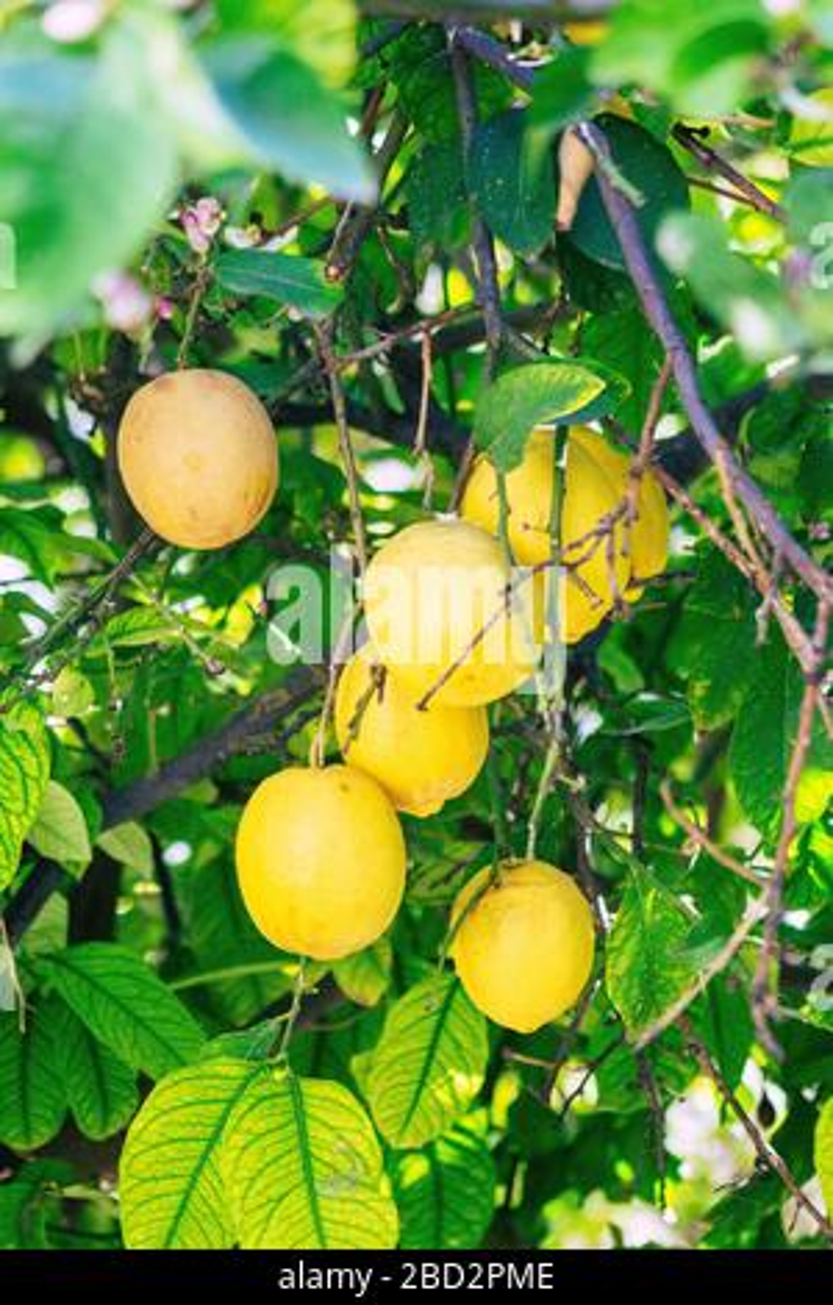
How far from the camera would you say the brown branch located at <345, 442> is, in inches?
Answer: 48 inches
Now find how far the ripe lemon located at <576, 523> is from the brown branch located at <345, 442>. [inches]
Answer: 4 inches
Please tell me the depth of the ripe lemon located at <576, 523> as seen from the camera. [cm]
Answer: 122 centimeters
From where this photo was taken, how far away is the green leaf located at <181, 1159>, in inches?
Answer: 52 inches
